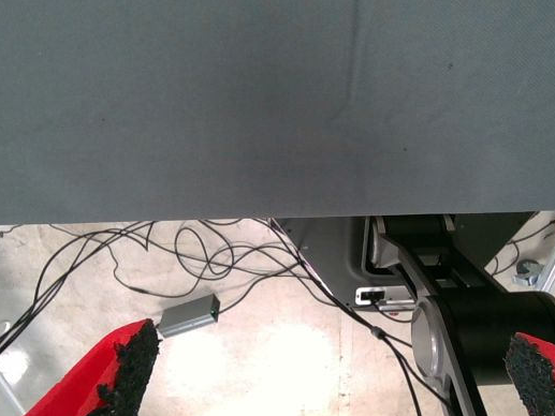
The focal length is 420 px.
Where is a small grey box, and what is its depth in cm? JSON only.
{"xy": [189, 316], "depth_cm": 134.9}
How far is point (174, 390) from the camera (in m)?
1.660
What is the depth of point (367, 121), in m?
0.214
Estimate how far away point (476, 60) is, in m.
0.198
